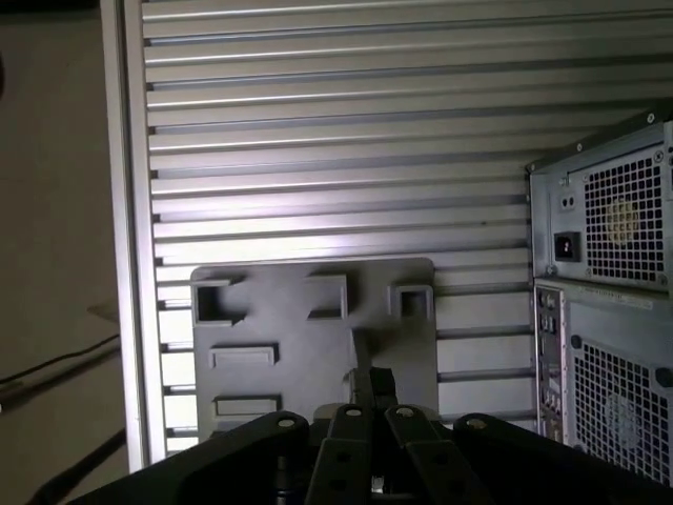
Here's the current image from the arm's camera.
Q: what is distance of the grey fixture plate located at (314,337) to the camera
A rough figure will do. Reply in plain English.
A: The grey fixture plate located at (314,337) is at a depth of 369 mm.
Q: What is the Euclidean distance between pixel (353,25) and the grey fixture plate located at (314,337)? A rough figure will do. Reply in plain English.
A: Measured point to point, pixel (353,25) and the grey fixture plate located at (314,337) are 279 mm apart.
Q: Pixel (302,87) and pixel (18,362): which of them is farther from the lens? Reply in plain English.
A: Ranking pixel (302,87) and pixel (18,362) by depth, the farther comes out as pixel (18,362).
Q: Distance of pixel (557,415) from the lens? A rough figure will do. Reply in plain English.
A: Pixel (557,415) appears at a camera distance of 329 mm.
Q: Seen from the camera, which is farther off, pixel (455,185) or pixel (84,256)? Reply in plain English.
A: Depth comparison of pixel (455,185) and pixel (84,256): the farther is pixel (84,256).
Q: Depth estimate for pixel (480,306), please. A rough figure will do. Reply in plain English.
A: Along the camera's viewing axis, pixel (480,306) is 374 mm out.
Q: What's the range from the camera to pixel (353,25)? A rough figure will do. Reply in plain English.
A: Pixel (353,25) appears at a camera distance of 367 mm.
